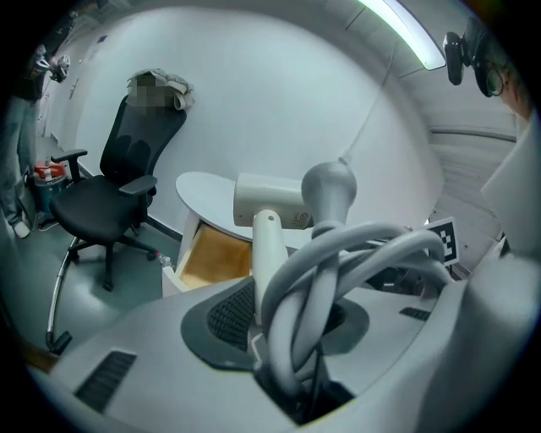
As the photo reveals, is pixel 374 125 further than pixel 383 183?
No

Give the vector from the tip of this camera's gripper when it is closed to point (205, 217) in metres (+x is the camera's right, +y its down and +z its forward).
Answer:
(-0.174, -0.047, 0.190)

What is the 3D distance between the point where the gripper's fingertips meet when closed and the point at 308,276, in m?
0.045

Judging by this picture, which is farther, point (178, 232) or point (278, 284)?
point (178, 232)

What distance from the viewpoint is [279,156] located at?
811 mm

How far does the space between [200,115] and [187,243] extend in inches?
31.96

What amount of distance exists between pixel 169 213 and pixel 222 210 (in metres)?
0.860

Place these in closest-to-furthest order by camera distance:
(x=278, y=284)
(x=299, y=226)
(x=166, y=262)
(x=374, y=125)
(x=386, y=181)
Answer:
(x=278, y=284)
(x=299, y=226)
(x=166, y=262)
(x=374, y=125)
(x=386, y=181)

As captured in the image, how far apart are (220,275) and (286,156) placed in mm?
791

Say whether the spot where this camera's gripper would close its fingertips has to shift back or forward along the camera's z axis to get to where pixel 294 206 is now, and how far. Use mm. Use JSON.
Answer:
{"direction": "forward", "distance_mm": 42}

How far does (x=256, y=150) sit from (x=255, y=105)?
30.7 cm

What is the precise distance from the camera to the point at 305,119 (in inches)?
28.51

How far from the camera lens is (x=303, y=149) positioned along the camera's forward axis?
80.3 centimetres

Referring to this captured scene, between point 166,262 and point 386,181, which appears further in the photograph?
point 386,181

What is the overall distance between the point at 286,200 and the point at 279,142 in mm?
780

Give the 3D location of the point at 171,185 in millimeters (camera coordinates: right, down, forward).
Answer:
(-765, -226, 810)

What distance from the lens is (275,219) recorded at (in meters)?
0.145

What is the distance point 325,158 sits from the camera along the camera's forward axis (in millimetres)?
836

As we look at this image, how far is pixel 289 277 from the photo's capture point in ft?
0.221

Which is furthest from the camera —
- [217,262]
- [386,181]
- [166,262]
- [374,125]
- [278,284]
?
[386,181]

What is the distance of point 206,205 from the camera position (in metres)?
0.357

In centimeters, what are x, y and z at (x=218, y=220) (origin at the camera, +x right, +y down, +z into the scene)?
(-14.2, 1.3, 32.5)

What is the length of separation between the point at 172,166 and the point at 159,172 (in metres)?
0.138

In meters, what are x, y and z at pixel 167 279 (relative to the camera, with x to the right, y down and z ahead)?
(-0.192, 0.119, 0.182)

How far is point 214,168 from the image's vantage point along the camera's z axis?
80.2 cm

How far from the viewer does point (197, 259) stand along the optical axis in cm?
42.3

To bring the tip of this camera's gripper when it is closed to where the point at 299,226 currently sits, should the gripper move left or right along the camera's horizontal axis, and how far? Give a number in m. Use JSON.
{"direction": "right", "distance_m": 0.028}
